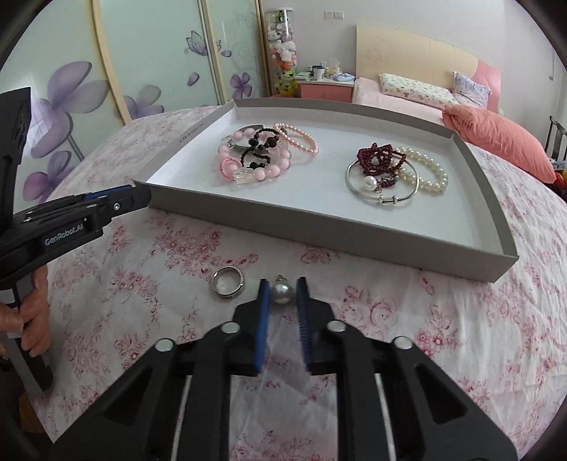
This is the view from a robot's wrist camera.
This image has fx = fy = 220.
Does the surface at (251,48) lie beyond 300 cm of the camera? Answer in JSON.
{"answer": false}

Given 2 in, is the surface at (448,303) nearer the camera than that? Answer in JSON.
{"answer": false}

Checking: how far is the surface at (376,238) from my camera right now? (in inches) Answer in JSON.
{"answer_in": 4.6}

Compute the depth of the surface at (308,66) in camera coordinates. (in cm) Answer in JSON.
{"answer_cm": 164.6}

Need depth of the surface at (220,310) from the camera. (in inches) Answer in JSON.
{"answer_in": 4.9}

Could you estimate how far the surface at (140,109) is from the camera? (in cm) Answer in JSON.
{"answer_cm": 77.8}

